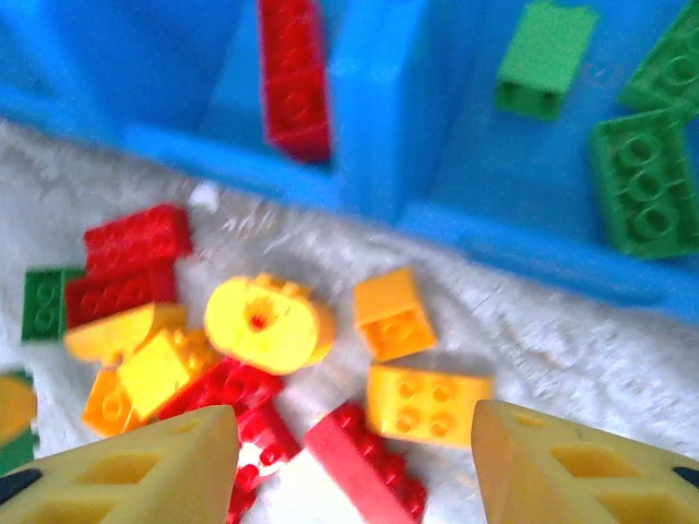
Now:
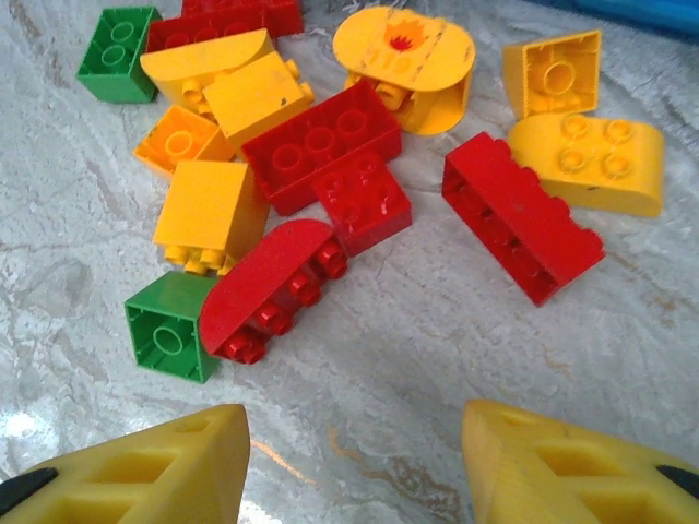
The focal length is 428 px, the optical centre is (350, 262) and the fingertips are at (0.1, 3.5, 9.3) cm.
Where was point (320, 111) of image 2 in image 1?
[207, 381]
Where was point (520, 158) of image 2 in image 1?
[368, 417]
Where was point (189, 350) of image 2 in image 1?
out of view
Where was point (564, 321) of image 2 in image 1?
out of view
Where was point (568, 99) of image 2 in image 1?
[408, 344]
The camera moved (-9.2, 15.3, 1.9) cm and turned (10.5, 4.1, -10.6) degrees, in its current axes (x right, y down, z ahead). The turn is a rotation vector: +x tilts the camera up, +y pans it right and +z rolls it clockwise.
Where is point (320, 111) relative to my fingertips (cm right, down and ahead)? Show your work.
Same point in image 1: (207, 381)
Lens distortion: small
Corrected for the turn = (207, 381) rotated by (-10.5, -4.1, 10.6) degrees = (132, 441)
Shift in y = 441 - 111 = 330 px
Pixels from centre = 441 - 262 = 179 px
Depth = (focal length × move down - pixels from centre × move ahead) / shift = (428 × 15.3 - 179 × 1.9) / 330 = (6548.4 - 340.1) / 330 = 6208.3 / 330 = 18.8 cm
Right of the camera = (x - centre x) × depth / focal length = (320 - 350) × 18.8 / 428 = -1.3 cm
Down from the camera = (y - centre y) × depth / focal length = (111 - 262) × 18.8 / 428 = -6.6 cm
Offset = (right, down, depth) - fingertips = (-1.3, -6.6, 18.8) - (0.1, 3.5, 9.3) = (-1.4, -10.1, 9.5) cm
Is that point where the fingertips would close? no
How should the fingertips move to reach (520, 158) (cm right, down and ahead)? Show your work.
Same point in image 1: (368, 417)
Lens distortion: small
Corrected for the turn = (368, 417) rotated by (-10.5, -4.1, 10.6) degrees = (298, 511)
Shift in y = 511 - 158 = 353 px
Pixels from centre = 511 - 262 = 249 px
Depth = (focal length × move down - pixels from centre × move ahead) / shift = (428 × 15.3 - 249 × 1.9) / 353 = (6548.4 - 473.1) / 353 = 6075.3 / 353 = 17.2 cm
Right of the camera = (x - centre x) × depth / focal length = (520 - 350) × 17.2 / 428 = 6.8 cm
Down from the camera = (y - centre y) × depth / focal length = (158 - 262) × 17.2 / 428 = -4.2 cm
Offset = (right, down, depth) - fingertips = (6.8, -4.2, 17.2) - (0.1, 3.5, 9.3) = (6.7, -7.7, 7.9) cm
Is that point where the fingertips would close? no
